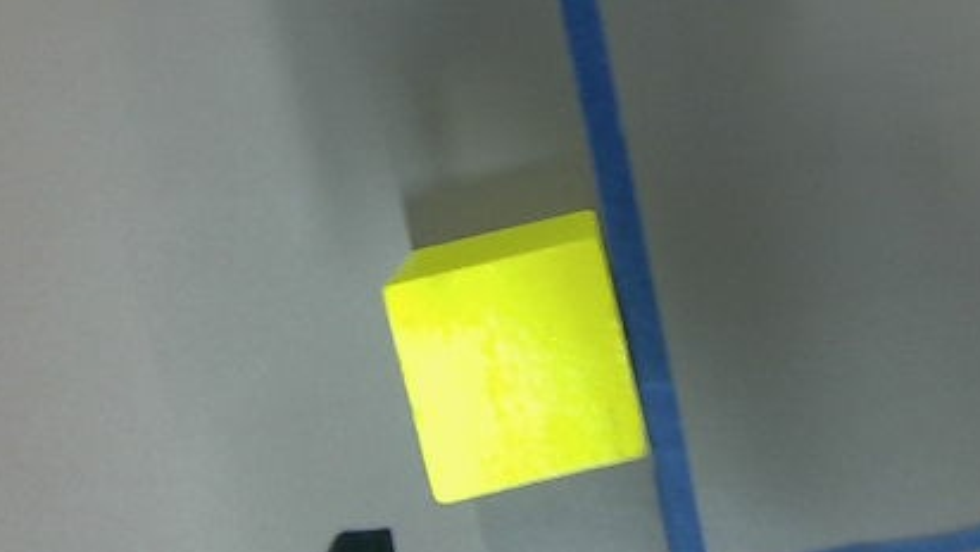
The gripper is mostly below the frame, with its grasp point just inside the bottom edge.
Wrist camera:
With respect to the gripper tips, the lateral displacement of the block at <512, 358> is 4 cm left.
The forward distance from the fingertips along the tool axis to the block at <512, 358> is 9 cm.
